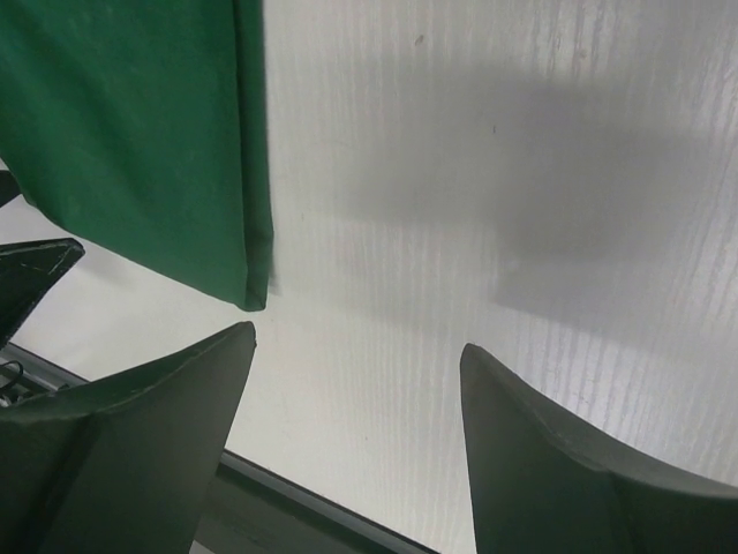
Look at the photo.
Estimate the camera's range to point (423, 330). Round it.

It's about 19 centimetres away.

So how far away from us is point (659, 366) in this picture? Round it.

15 centimetres, roughly.

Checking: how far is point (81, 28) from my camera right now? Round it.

About 17 centimetres from the camera.

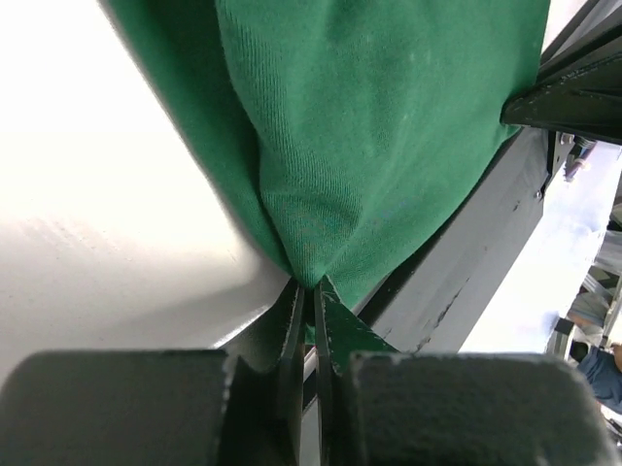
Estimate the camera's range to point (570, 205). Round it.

It's about 47 centimetres away.

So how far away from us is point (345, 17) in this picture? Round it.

10 centimetres, roughly.

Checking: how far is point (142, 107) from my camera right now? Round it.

About 9 centimetres from the camera.

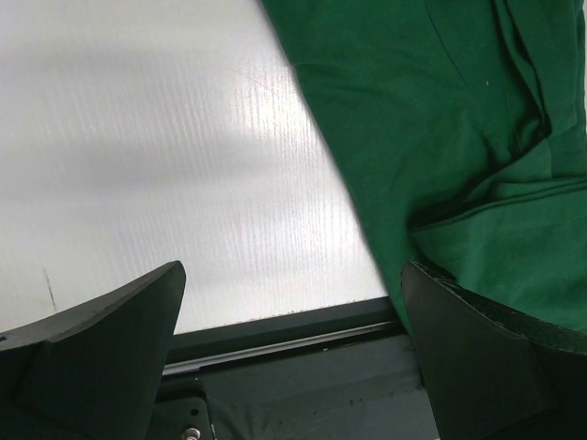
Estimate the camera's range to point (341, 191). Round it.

It's about 26 centimetres away.

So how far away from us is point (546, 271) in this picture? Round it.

28 centimetres, roughly.

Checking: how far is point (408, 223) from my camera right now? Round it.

About 27 centimetres from the camera.

